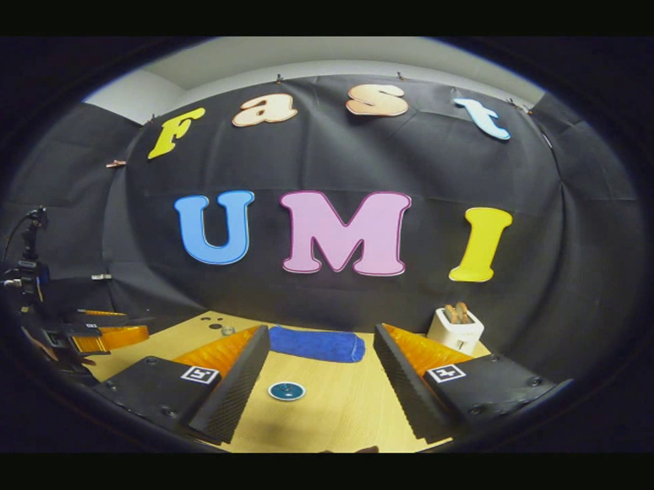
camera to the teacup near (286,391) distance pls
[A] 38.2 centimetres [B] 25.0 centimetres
A
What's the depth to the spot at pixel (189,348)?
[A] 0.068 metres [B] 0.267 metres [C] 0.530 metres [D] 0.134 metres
C
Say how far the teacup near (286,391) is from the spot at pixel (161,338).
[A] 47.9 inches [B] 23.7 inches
B
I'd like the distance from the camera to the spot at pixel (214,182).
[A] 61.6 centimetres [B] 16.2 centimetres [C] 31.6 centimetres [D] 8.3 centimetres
A
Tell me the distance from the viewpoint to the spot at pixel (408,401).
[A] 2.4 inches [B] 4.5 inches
A
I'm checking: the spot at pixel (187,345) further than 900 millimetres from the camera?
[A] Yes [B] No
B
